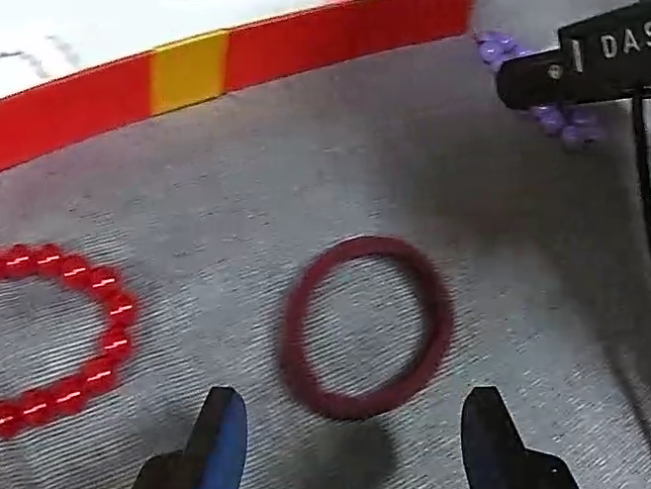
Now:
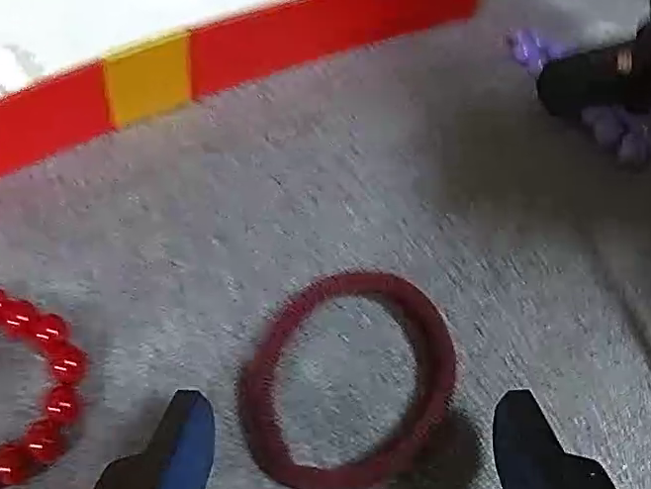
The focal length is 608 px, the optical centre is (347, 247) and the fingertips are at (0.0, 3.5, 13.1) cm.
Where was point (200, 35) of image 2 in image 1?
[231, 35]
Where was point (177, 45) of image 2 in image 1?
[210, 43]
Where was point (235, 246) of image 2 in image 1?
[265, 216]
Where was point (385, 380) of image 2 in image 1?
[395, 327]
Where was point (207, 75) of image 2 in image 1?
[236, 72]
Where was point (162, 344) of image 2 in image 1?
[204, 295]
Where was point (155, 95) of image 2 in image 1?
[190, 87]
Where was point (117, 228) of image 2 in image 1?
[159, 198]
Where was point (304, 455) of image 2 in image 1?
[328, 386]
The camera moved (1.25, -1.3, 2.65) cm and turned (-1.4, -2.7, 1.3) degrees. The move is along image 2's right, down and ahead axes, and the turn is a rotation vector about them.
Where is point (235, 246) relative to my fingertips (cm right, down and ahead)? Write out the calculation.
Same point in image 1: (265, 216)
Lens distortion: small
Corrected for the turn = (265, 216) rotated by (1.4, 2.7, -1.3) degrees = (293, 203)
Parallax in x = 293 - 235 = 58 px
Pixels from centre = 293 - 347 = -54 px
Depth = (focal length × move right - pixels from centre × move ahead) / parallax = (608 × 1.25 - (-54) × 2.65) / 58 = (760 - (-143.1)) / 58 = 903.1 / 58 = 15.6 cm
Right of the camera = (x - centre x) × depth / focal length = (235 - 347) × 15.6 / 608 = -2.9 cm
Down from the camera = (y - centre y) × depth / focal length = (246 - 247) × 15.6 / 608 = 0.0 cm
From the fingertips = (right, down, depth) - fingertips = (-2.9, 0.0, 15.6) - (0.0, 3.5, 13.1) = (-2.9, -3.5, 2.5) cm
Between the fingers? no
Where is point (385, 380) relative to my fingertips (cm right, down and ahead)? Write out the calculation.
Same point in image 1: (395, 327)
Lens distortion: small
Corrected for the turn = (395, 327) rotated by (1.4, 2.7, -1.3) degrees = (425, 311)
Parallax in y = 311 - 380 = -69 px
Pixels from centre = 311 - 247 = 64 px
Depth = (focal length × move down - pixels from centre × move ahead) / parallax = (608 × (-1.3) - 64 × 2.65) / (-69) = (-790.4 - 169.6) / (-69) = -960 / (-69) = 13.9 cm
Right of the camera = (x - centre x) × depth / focal length = (385 - 347) × 13.9 / 608 = 0.9 cm
Down from the camera = (y - centre y) × depth / focal length = (380 - 247) × 13.9 / 608 = 3.0 cm
From the fingertips = (right, down, depth) - fingertips = (0.9, 3.0, 13.9) - (0.0, 3.5, 13.1) = (0.9, -0.5, 0.8) cm
Between the fingers? maybe
